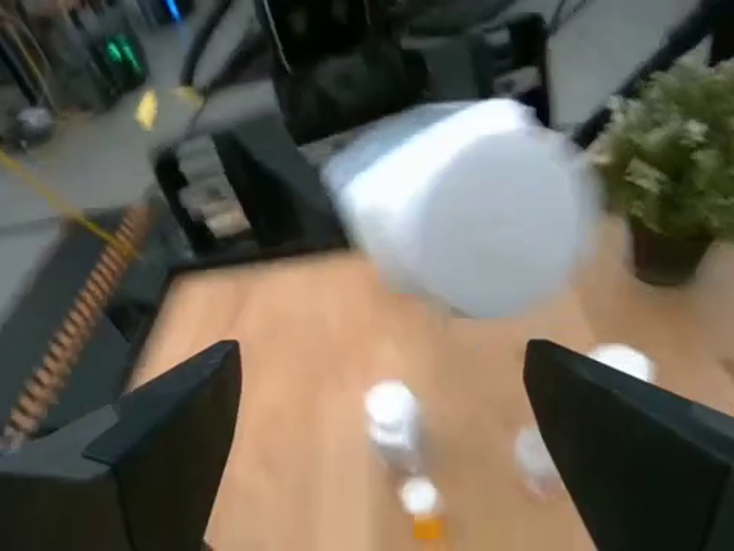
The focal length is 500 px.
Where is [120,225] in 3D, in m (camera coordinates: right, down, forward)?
(-1.363, -0.274, 2.636)

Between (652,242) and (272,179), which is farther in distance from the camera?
(652,242)

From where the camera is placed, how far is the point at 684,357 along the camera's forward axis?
484 millimetres

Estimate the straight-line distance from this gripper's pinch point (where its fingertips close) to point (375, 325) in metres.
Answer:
0.482

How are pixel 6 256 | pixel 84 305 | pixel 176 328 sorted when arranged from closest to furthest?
pixel 176 328, pixel 84 305, pixel 6 256

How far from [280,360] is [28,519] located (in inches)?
21.40

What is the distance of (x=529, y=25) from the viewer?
0.223 m

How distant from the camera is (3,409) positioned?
1757 mm

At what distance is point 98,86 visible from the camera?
423.0 cm

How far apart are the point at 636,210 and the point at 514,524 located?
29.4cm

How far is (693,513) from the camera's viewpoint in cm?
6.4

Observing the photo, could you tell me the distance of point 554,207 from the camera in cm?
10.1

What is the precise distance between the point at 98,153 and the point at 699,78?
12.677 ft

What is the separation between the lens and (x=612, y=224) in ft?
2.093

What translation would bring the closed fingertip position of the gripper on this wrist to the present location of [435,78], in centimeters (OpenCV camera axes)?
(2.4, -9.8, 8.9)

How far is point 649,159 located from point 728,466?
453 millimetres

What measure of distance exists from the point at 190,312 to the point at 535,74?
0.563m

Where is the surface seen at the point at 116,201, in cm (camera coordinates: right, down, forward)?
(-150.4, -44.6, 287.2)

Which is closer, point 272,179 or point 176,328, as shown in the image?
point 272,179

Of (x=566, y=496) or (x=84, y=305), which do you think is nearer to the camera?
(x=566, y=496)

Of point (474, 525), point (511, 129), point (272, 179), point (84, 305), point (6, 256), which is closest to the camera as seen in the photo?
point (511, 129)

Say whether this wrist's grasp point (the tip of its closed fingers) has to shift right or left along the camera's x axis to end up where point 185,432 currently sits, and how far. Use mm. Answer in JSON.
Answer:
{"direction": "left", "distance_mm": 32}

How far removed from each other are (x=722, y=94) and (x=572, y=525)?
0.368 meters

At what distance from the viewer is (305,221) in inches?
7.09

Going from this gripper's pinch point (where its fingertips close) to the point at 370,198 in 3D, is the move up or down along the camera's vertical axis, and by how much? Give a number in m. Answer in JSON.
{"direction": "up", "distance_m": 0.037}

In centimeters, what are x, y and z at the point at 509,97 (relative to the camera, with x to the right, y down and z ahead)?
(6.5, -8.2, 23.3)

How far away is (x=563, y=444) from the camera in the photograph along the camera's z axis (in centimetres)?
9.2
